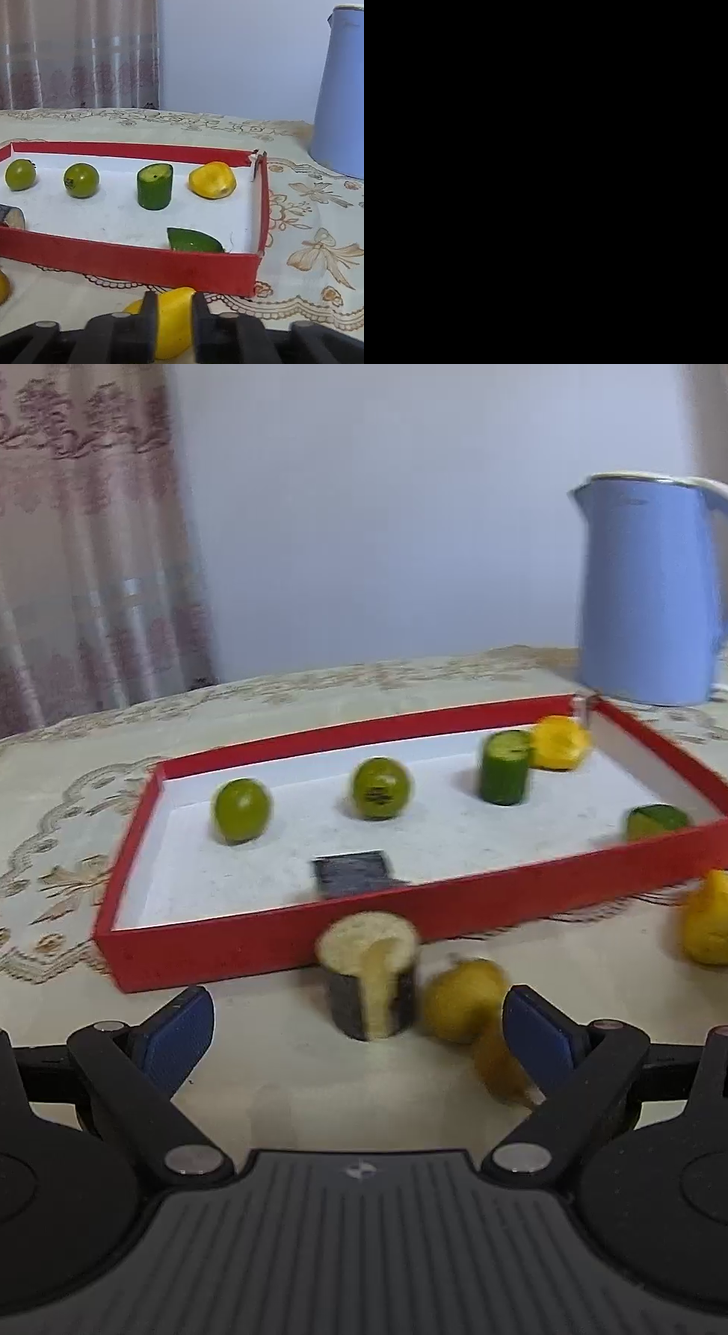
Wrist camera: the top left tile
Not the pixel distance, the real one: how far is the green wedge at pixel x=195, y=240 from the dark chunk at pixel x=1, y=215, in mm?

151 millimeters

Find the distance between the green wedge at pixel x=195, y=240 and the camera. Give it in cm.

23.0 centimeters

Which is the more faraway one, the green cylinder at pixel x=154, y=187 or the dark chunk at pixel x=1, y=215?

The green cylinder

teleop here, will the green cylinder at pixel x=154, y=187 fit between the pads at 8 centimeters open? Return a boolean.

True

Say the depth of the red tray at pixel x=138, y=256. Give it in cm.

21.6 centimeters

